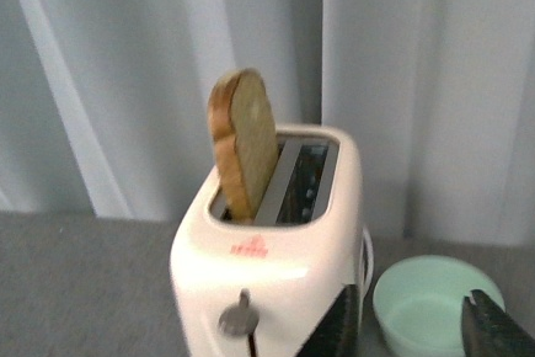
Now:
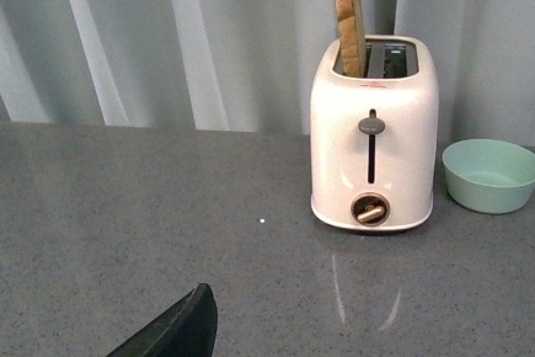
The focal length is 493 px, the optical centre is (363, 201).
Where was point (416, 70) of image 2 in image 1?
[324, 204]
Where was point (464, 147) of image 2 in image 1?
[404, 269]
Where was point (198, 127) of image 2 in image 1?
[97, 212]
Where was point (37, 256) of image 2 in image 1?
out of view
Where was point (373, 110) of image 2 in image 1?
[245, 291]
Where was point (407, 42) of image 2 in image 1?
[331, 137]
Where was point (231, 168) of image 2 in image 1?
[120, 283]
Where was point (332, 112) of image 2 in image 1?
[193, 286]
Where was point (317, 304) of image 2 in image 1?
out of view
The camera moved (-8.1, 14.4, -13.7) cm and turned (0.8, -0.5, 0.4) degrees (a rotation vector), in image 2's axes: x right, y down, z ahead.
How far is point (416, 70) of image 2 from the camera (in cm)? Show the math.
Same point in image 1: (324, 204)
Lens distortion: small
With the camera's turn undone = (324, 204) rotated by (-0.8, 0.5, -0.4) degrees = (328, 211)
Parallax in y = 211 - 70 = 141 px
Pixels from centre = 211 - 201 = 10 px
Depth = (focal length * move down - pixels from centre * move ahead) / parallax = (493 * 14.4 - 10 * (-13.7)) / 141 = (7099.2 - (-137)) / 141 = 7236.2 / 141 = 51.3 cm
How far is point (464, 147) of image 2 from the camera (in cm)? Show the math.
Same point in image 1: (404, 269)
Lens distortion: small
With the camera's turn undone = (404, 269) rotated by (-0.8, 0.5, -0.4) degrees = (409, 276)
Parallax in y = 276 - 147 = 129 px
Pixels from centre = 276 - 201 = 75 px
Depth = (focal length * move down - pixels from centre * move ahead) / parallax = (493 * 14.4 - 75 * (-13.7)) / 129 = (7099.2 - (-1027.5)) / 129 = 8126.7 / 129 = 63.0 cm
